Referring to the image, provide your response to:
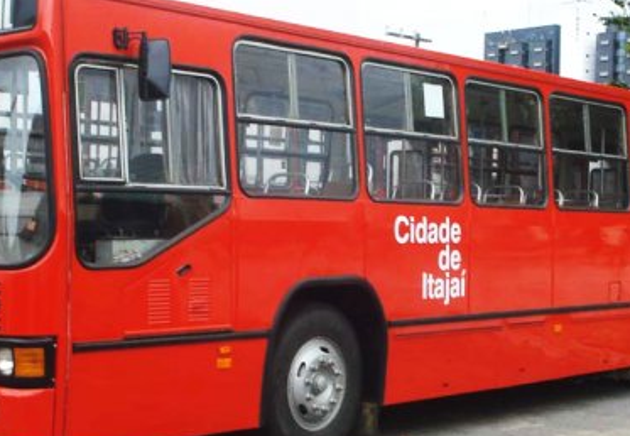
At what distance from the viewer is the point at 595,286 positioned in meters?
10.3

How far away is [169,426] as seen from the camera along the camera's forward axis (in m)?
6.56

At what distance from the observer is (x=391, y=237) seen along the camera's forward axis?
26.7 ft

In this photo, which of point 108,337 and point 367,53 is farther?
point 367,53

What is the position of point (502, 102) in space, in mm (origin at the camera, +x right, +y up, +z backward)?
(1516, 936, -9443)

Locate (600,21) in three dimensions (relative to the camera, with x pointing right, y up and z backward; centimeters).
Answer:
(439, 303, -1797)

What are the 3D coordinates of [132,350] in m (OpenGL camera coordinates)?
(-0.99, -0.72, -6.33)

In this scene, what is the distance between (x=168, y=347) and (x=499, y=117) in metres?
3.96

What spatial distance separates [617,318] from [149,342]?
18.4 feet

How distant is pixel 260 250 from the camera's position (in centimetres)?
717

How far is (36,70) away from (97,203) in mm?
776

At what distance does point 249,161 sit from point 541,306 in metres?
3.49

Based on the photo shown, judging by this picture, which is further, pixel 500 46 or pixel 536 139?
pixel 500 46

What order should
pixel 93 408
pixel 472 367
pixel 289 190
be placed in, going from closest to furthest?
pixel 93 408
pixel 289 190
pixel 472 367

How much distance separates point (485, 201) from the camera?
907cm

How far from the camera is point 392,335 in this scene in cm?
812

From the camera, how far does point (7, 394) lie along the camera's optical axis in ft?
19.3

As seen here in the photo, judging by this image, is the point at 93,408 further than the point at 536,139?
No

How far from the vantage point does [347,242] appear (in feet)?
25.5

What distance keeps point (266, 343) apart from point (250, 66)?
1735 mm

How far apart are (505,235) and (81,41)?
4.23 meters

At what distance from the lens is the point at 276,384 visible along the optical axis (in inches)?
286

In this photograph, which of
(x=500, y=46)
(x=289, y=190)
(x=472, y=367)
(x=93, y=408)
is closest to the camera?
(x=93, y=408)
